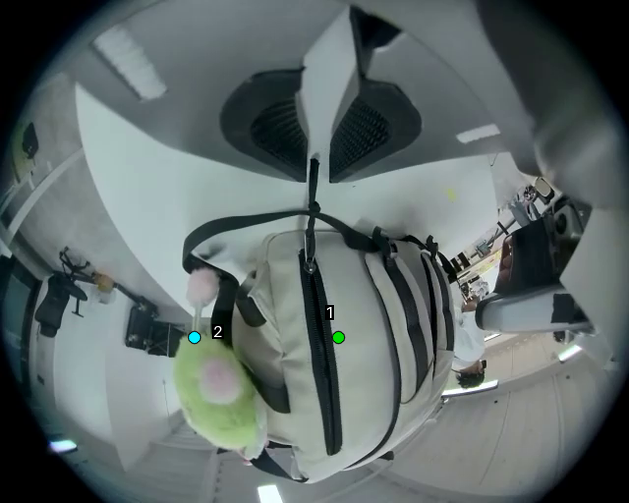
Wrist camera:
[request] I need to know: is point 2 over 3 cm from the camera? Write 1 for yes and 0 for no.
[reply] 1
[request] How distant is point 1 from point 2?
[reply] about 10.8 cm
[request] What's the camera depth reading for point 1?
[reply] about 10.3 cm
